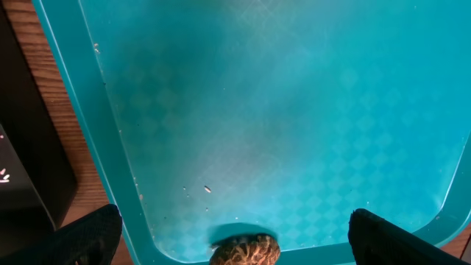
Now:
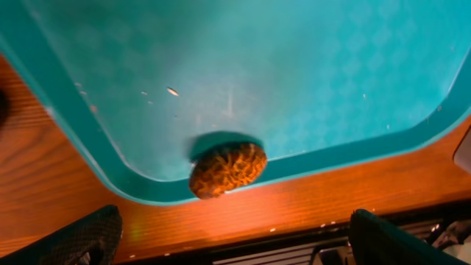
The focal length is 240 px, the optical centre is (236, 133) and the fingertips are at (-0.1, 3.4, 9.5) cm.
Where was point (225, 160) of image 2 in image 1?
[244, 252]
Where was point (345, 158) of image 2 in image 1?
[351, 256]
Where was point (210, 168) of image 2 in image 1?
[231, 258]
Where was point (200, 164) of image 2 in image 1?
[221, 252]
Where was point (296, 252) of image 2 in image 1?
out of view
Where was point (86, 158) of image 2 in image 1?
[125, 238]
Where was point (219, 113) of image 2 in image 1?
[242, 208]
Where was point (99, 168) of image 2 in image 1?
[134, 248]
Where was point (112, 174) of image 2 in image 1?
[142, 254]
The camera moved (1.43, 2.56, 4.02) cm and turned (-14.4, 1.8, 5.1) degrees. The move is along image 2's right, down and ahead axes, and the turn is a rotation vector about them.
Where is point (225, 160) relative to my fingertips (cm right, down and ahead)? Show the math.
In image 1: (244, 252)
Lens distortion: small
Without the rotation = (244, 252) rotated by (14.4, -1.8, -5.1) degrees = (243, 183)
Shift in y = 183 − 160 = 23 px
Pixels from centre = 183 − 133 = 50 px
Depth = (focal length × move down − pixels from centre × move ahead) / shift = (240 × 2.56 − 50 × 4.02) / 23 = (614.4 − 201) / 23 = 413.4 / 23 = 18.0 cm
Right of the camera = (x − centre x) × depth / focal length = (225 − 236) × 18.0 / 240 = -0.8 cm
Down from the camera = (y − centre y) × depth / focal length = (160 − 133) × 18.0 / 240 = 2.0 cm
Offset = (right, down, depth) − fingertips = (-0.8, 2.0, 18.0) − (-0.1, 3.4, 9.5) = (-0.7, -1.4, 8.5) cm
Would closing now pinch that exact spot? no
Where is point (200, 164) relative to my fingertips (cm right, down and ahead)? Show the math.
In image 1: (221, 252)
Lens distortion: small
Without the rotation = (221, 252) rotated by (14.4, -1.8, -5.1) degrees = (222, 185)
Shift in x = 222 − 200 = 22 px
Pixels from centre = 222 − 236 = -14 px
Depth = (focal length × move right − pixels from centre × move ahead) / shift = (240 × 1.43 − (-14) × 4.02) / 22 = (343.2 − (-56.28)) / 22 = 399.48 / 22 = 18.2 cm
Right of the camera = (x − centre x) × depth / focal length = (200 − 236) × 18.2 / 240 = -2.7 cm
Down from the camera = (y − centre y) × depth / focal length = (164 − 133) × 18.2 / 240 = 2.4 cm
Offset = (right, down, depth) − fingertips = (-2.7, 2.4, 18.2) − (-0.1, 3.4, 9.5) = (-2.6, -1.0, 8.7) cm
Would closing now pinch that exact spot? no
